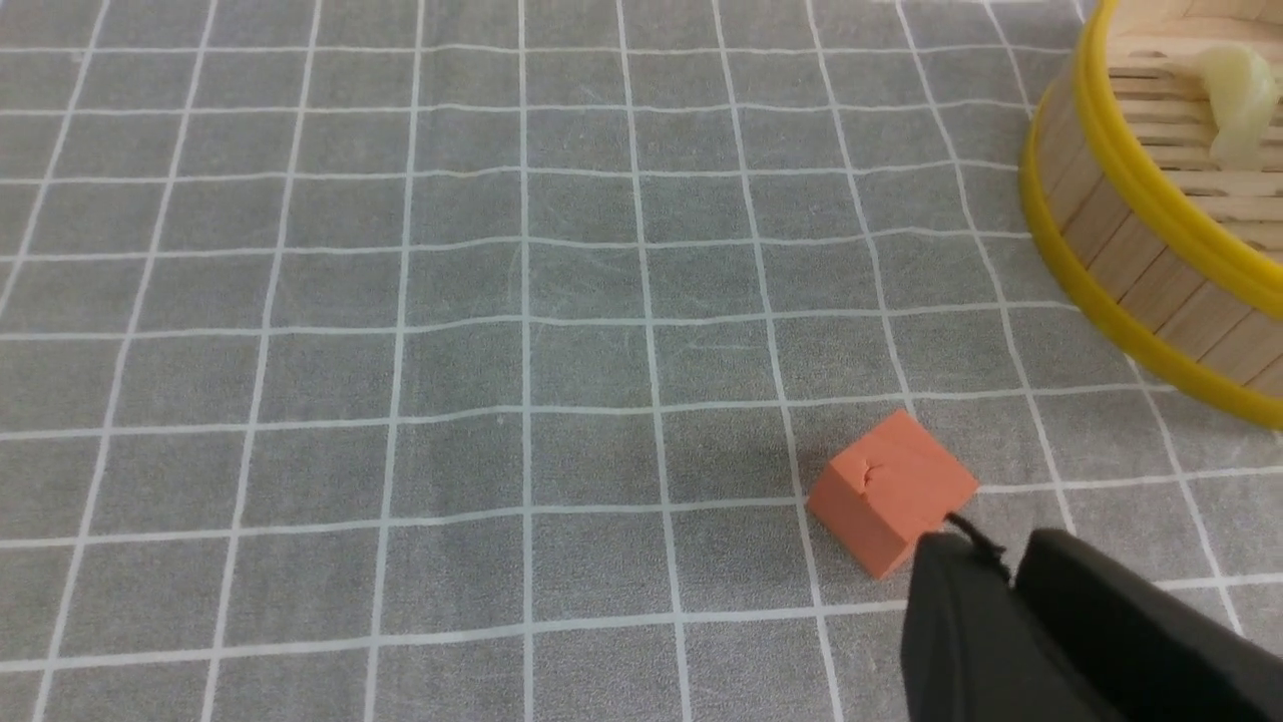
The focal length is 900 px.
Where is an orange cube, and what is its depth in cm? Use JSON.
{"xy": [893, 490], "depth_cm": 28.3}
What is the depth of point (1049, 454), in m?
0.336
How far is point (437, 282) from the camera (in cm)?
35.4
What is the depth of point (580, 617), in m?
0.289
